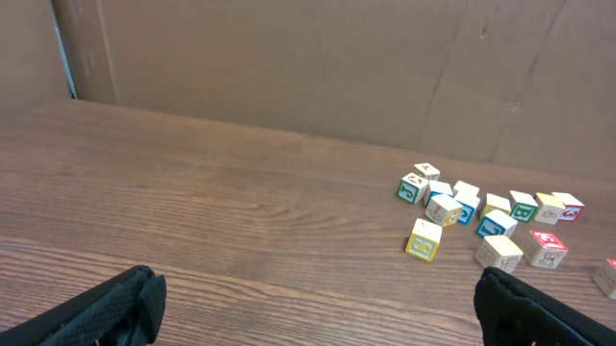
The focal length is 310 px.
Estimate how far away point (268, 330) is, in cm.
25.8
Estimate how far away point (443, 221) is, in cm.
40.2
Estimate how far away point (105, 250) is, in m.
0.31
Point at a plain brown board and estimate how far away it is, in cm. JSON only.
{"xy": [559, 139], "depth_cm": 57.6}
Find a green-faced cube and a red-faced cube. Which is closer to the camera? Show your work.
Green-faced cube: at (411, 188), depth ~ 43.7 cm
Red-faced cube: at (544, 248), depth ~ 35.1 cm
Compare the depths: 35.1 < 43.7
Closer: red-faced cube
